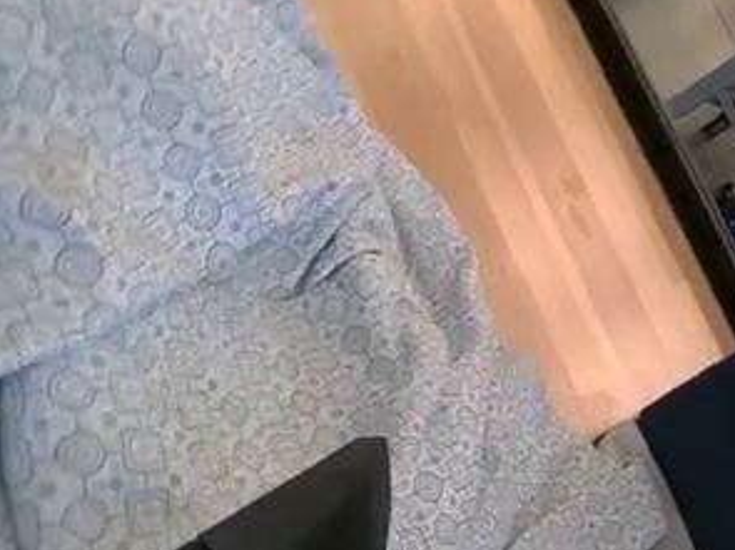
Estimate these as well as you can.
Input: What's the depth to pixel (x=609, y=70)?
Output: About 510mm.
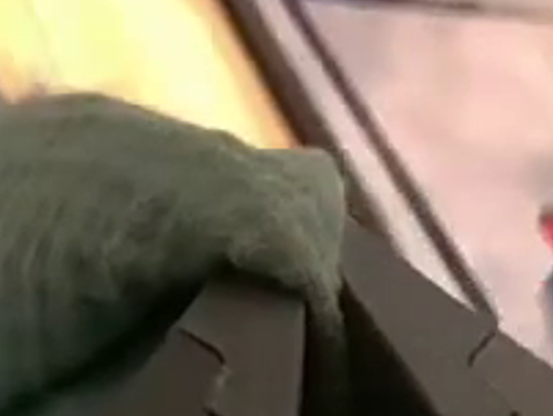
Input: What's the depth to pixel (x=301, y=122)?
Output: About 629mm.
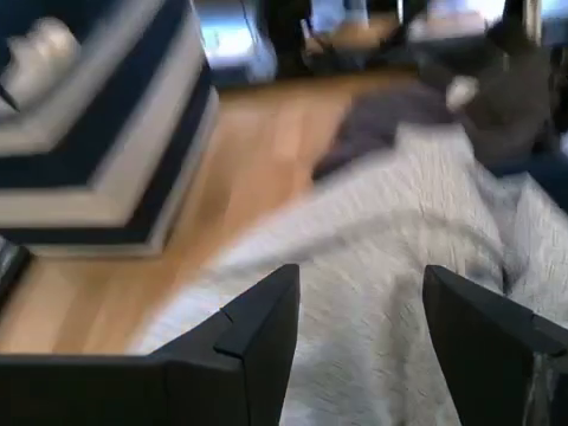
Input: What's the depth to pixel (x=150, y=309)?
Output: About 495mm.
